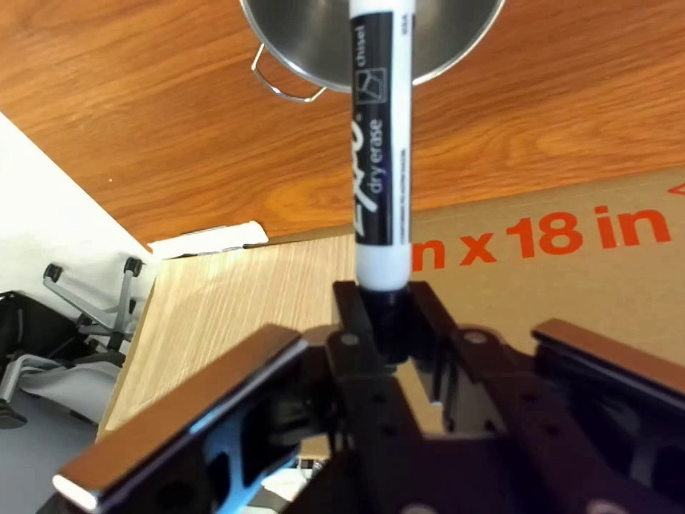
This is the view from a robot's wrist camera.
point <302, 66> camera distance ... 22 centimetres
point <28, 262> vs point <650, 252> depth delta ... 171 centimetres
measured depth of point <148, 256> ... 187 centimetres
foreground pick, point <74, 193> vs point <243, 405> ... Point <243, 405>
